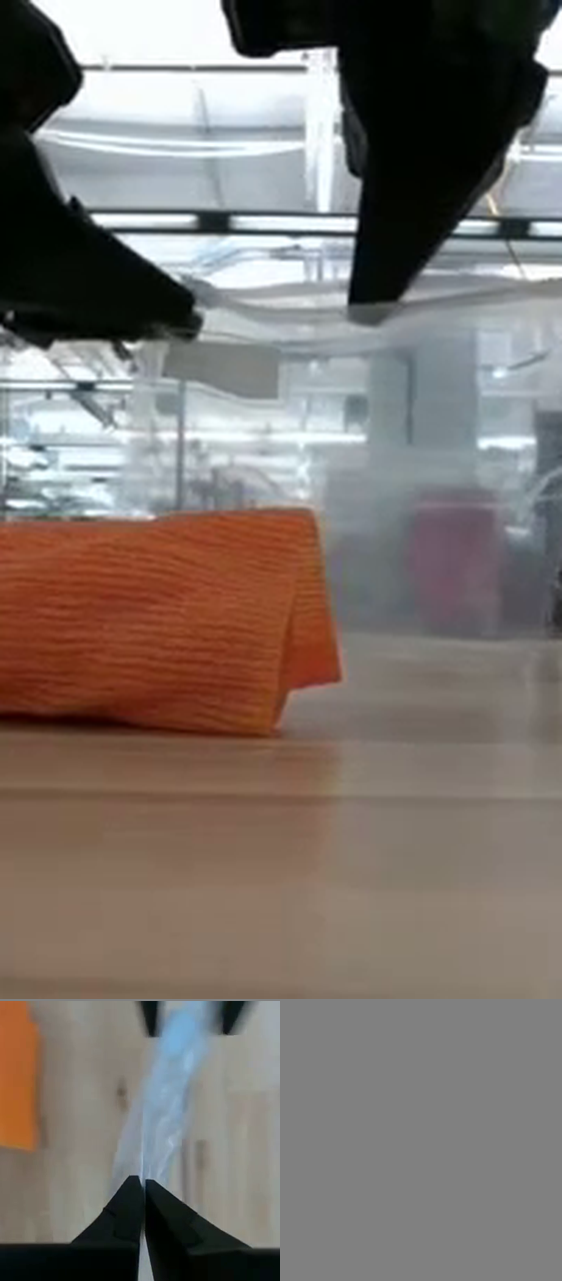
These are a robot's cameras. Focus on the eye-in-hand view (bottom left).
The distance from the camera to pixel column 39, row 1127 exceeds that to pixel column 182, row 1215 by 14.1 cm.
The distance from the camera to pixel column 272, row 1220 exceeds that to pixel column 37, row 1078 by 5.0 cm.
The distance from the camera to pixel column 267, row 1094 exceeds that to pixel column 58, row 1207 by 3.4 cm.
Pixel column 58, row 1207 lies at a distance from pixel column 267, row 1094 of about 21.5 cm.
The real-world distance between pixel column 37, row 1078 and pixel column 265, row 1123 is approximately 20.9 cm.
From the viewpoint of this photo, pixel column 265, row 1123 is 25.5 cm away.
